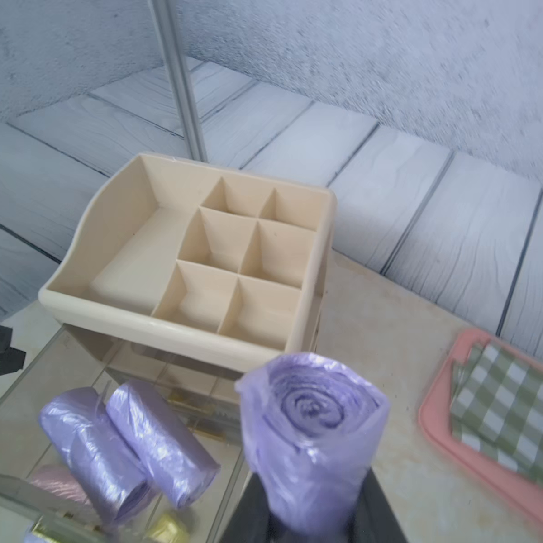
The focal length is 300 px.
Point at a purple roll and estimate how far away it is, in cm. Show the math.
Position in the image: (316, 413)
Edge pixels: (241, 418), (369, 466)
Size in the image = √((369 − 241)² + (466 − 418)²) = 137 px
Actual size ≈ 3.8 cm
Depth = focal length × actual size ÷ size in the image = 300 × 3.8 ÷ 137 = 8.3 cm
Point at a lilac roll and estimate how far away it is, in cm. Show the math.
Position in the image: (98, 457)
Edge pixels: (59, 395), (135, 513)
Size in the image = √((135 − 59)² + (513 − 395)²) = 140 px
Actual size ≈ 10.6 cm
Depth = focal length × actual size ÷ size in the image = 300 × 10.6 ÷ 140 = 22.7 cm
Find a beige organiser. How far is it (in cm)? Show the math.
Position in the image: (192, 270)
Edge pixels: (169, 351), (208, 165)
Size in the image = √((208 − 169)² + (351 − 165)²) = 190 px
Actual size ≈ 16.3 cm
Depth = focal length × actual size ÷ size in the image = 300 × 16.3 ÷ 190 = 25.7 cm
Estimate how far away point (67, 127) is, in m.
0.516
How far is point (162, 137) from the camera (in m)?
0.653
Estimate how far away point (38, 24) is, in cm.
43.8
